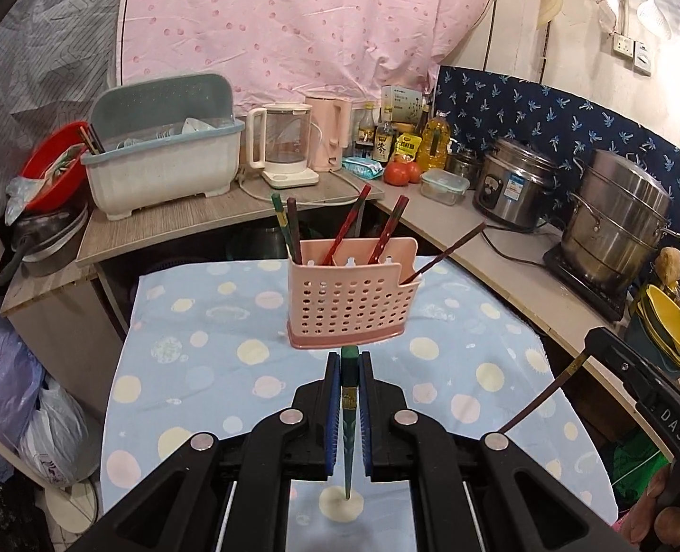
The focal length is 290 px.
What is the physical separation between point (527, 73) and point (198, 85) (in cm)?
122.8

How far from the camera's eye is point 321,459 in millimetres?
65

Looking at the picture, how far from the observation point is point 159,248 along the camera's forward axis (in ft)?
2.051

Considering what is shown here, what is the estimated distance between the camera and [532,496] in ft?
0.145

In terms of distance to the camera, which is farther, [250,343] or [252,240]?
[252,240]

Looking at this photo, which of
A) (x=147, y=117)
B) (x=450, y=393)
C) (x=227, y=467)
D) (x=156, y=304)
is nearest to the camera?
(x=227, y=467)

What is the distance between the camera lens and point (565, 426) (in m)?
0.320

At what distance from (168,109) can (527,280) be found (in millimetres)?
1047

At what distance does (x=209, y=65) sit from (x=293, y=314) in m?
0.796

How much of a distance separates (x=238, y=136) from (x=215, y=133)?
7.8cm

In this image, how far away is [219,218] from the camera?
1.936 feet

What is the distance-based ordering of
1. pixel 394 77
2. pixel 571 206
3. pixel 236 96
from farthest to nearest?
pixel 394 77 > pixel 571 206 > pixel 236 96

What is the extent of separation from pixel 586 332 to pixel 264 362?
0.654 meters

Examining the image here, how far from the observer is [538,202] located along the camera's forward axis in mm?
747

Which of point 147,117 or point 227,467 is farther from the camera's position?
point 147,117

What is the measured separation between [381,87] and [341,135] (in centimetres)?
50.9

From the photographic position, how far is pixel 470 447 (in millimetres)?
66

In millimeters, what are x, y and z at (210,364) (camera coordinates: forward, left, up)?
(372, 185, -125)

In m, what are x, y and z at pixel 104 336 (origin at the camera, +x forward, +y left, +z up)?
(0.593, 0.645, -0.160)

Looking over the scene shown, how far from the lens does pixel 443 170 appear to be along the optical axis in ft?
3.198

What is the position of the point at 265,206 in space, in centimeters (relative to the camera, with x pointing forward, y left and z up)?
(65.8, 17.4, 16.4)

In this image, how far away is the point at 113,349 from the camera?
0.626 m

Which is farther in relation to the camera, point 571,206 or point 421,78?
point 421,78
